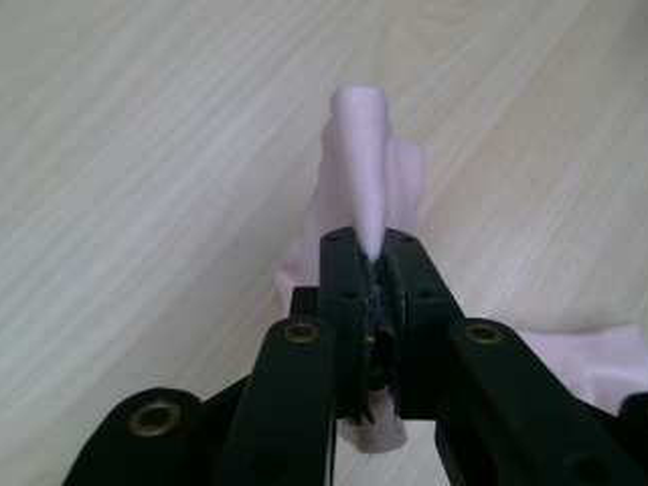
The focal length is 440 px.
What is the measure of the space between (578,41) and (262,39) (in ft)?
0.595

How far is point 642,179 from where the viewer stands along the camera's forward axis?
23.2 centimetres

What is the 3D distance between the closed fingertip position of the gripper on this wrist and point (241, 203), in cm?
10.3

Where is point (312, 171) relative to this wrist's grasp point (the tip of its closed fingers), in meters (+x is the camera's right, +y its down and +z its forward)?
(-0.016, -0.042, 0.095)

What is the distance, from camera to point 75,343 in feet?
0.580

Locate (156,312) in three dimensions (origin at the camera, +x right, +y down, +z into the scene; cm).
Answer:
(-7.0, 2.9, 18.4)

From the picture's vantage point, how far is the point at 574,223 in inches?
8.63

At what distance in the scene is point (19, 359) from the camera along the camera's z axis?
0.173 m

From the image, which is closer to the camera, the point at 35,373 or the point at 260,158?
the point at 35,373

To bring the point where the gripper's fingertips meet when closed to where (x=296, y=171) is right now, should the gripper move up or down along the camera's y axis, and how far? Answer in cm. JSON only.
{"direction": "up", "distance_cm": 4.1}

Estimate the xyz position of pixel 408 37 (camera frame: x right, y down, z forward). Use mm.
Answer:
(45, -111, 236)

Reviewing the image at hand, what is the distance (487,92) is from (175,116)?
0.527 ft

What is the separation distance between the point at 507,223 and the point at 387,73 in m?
0.098

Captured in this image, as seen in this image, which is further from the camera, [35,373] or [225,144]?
[225,144]

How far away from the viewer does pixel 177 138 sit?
0.205m

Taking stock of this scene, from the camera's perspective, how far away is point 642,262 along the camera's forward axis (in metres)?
0.218

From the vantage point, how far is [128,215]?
19.3cm

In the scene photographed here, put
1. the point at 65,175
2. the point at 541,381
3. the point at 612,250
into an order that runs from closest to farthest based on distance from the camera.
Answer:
1. the point at 541,381
2. the point at 65,175
3. the point at 612,250

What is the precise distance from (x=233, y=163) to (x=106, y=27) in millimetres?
95

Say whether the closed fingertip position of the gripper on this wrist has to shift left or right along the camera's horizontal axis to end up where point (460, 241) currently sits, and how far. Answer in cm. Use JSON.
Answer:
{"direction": "right", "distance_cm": 5.4}

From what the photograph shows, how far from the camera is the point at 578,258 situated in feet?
0.704

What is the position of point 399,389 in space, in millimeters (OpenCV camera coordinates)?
(14, 27, 82)

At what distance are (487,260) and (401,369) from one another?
143mm

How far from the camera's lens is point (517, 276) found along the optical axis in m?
0.208

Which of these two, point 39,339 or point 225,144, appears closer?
point 39,339

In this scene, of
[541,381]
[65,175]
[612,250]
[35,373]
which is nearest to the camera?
[541,381]

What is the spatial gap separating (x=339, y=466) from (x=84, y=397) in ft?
0.343
